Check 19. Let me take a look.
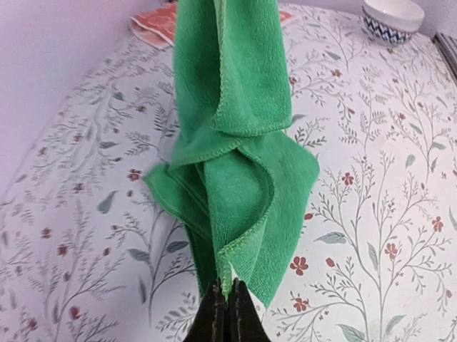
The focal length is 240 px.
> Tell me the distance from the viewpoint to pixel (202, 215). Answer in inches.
8.8
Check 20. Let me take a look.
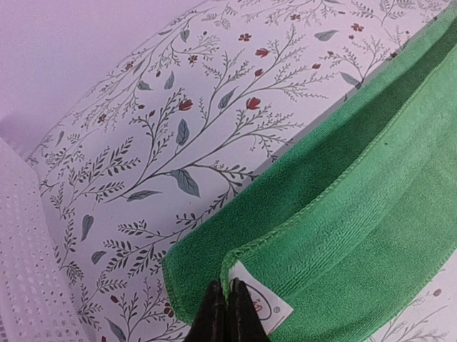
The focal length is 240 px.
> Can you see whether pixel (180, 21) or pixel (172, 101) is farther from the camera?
pixel (180, 21)
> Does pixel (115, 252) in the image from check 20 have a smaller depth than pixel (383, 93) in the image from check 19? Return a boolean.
true
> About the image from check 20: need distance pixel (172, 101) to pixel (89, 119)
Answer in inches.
5.4
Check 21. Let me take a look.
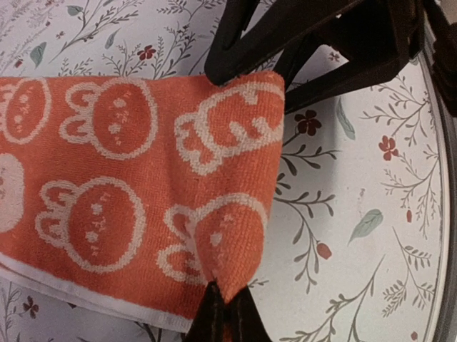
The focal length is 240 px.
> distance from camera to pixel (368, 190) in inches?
5.3
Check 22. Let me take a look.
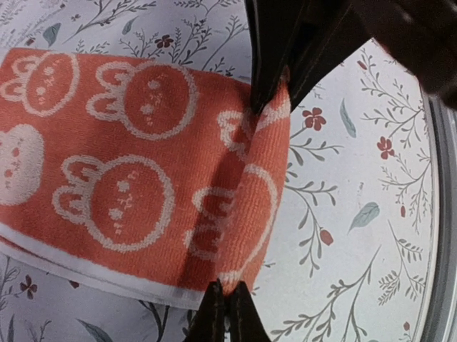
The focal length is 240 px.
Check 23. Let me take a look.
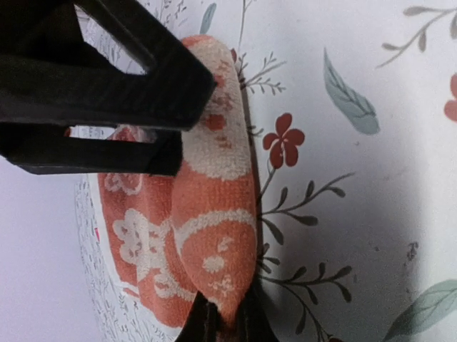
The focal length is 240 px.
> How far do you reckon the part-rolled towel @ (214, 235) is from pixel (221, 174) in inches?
0.7
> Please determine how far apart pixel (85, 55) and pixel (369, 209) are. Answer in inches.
5.3
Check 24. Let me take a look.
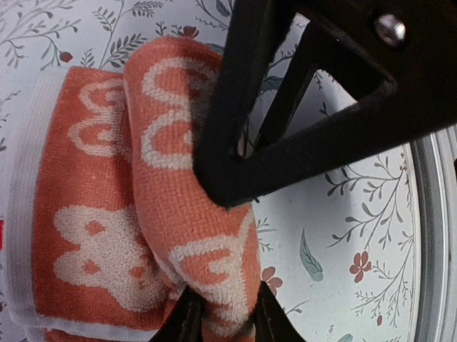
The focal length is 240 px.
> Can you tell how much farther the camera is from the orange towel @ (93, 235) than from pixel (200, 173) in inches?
0.8
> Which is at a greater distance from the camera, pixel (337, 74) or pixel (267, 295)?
pixel (337, 74)
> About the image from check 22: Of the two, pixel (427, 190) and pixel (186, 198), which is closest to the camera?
pixel (186, 198)
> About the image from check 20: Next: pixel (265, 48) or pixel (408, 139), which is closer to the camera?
pixel (408, 139)
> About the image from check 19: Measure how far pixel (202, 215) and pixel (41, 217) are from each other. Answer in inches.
8.7
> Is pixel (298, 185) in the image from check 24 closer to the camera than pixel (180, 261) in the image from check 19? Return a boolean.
true
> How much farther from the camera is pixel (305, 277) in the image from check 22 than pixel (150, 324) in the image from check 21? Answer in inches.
0.9
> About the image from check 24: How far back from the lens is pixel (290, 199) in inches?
4.9
